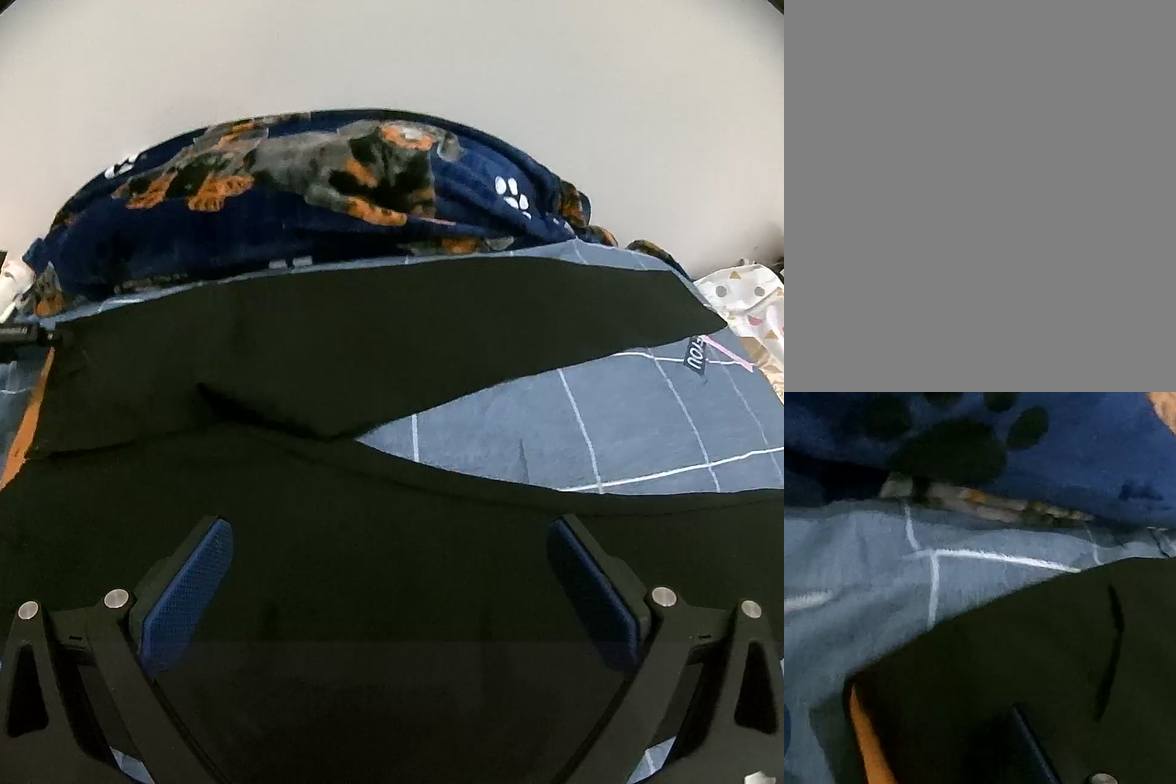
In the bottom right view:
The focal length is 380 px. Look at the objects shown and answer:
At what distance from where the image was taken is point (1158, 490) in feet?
0.72

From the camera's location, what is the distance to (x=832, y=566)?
5.17 inches

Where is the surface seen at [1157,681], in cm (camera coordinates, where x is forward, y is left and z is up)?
(16.7, -8.9, -4.4)

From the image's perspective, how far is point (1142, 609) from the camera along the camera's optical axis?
195 mm

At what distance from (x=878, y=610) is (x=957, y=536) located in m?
0.06

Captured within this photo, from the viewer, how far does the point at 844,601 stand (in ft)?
0.40

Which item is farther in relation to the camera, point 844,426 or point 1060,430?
point 1060,430

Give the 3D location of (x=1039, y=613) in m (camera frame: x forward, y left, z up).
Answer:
(0.155, -0.025, -0.010)

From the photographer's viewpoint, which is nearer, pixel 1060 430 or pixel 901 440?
pixel 901 440

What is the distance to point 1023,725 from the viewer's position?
0.10 meters

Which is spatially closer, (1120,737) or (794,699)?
(794,699)

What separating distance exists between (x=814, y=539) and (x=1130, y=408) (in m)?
0.17

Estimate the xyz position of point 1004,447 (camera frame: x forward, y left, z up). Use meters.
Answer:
(0.154, -0.012, 0.060)

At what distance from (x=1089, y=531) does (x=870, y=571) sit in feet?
0.49

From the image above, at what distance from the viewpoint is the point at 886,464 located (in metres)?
0.14

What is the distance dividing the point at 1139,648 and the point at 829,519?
0.509 feet

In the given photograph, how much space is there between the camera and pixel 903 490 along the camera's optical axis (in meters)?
0.16

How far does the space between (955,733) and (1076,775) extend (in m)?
0.04

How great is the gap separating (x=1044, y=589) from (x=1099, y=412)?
0.09 meters

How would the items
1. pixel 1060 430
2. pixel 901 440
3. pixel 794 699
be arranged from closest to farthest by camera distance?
1. pixel 794 699
2. pixel 901 440
3. pixel 1060 430

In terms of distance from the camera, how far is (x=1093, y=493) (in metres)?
0.20

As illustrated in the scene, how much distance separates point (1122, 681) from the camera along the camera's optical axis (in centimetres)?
15.6

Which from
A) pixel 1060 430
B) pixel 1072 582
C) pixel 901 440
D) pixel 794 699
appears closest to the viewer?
pixel 794 699
